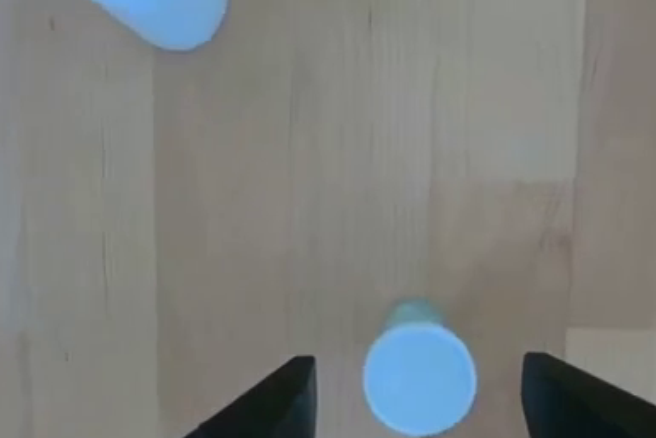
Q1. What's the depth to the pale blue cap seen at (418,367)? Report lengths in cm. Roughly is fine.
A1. ~12 centimeters

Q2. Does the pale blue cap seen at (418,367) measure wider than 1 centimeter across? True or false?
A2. True

